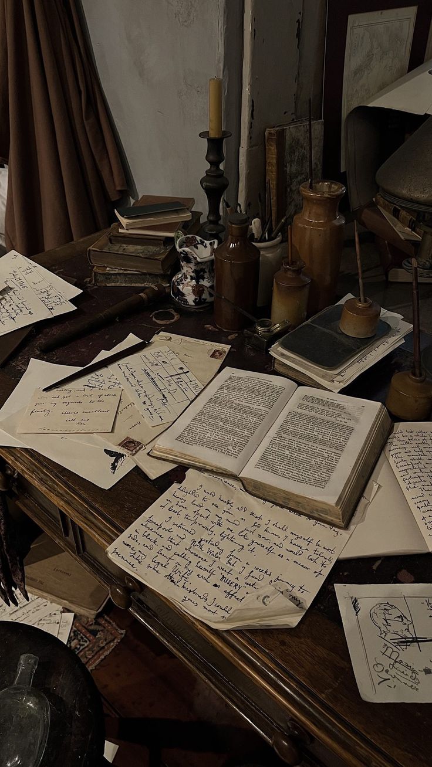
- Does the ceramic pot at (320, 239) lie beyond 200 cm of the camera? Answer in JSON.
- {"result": false}
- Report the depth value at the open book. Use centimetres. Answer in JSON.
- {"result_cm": 100.9}
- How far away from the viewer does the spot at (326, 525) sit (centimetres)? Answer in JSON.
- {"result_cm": 93.4}
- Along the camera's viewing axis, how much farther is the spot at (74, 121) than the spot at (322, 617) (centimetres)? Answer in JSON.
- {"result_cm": 80.0}
